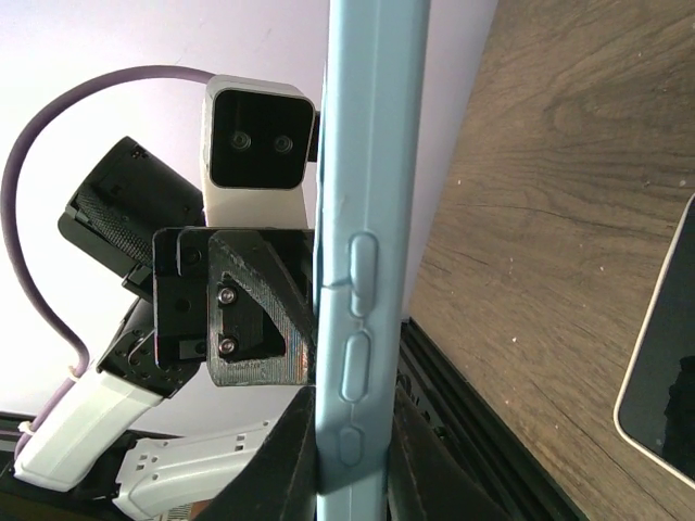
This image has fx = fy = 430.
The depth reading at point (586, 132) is 346mm.
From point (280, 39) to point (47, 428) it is 552mm.
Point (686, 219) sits 235mm from the camera.
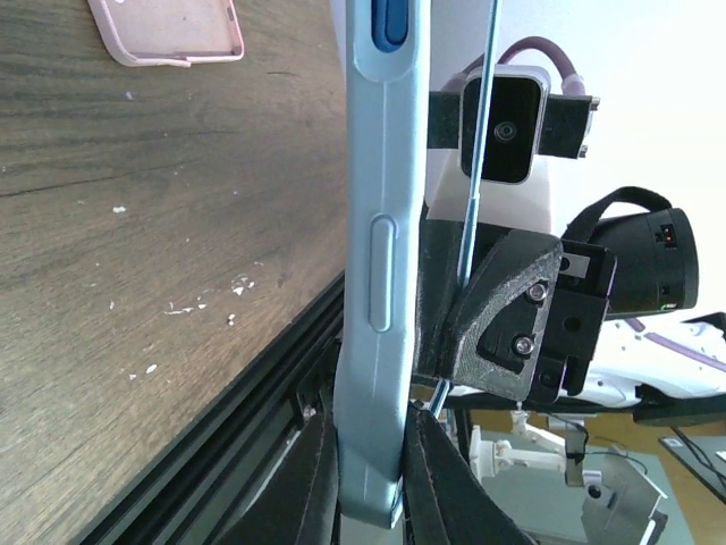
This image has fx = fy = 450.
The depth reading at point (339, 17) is 668mm.
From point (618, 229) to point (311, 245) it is 351mm.
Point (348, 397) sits 79mm from the camera.
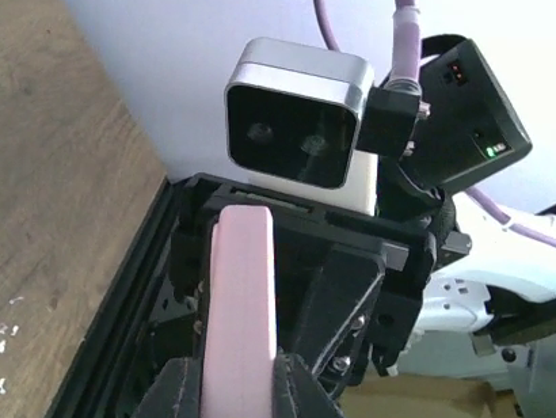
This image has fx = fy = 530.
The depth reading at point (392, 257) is 205mm.
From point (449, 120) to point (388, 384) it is 3686mm.
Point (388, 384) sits 3658mm from the camera.
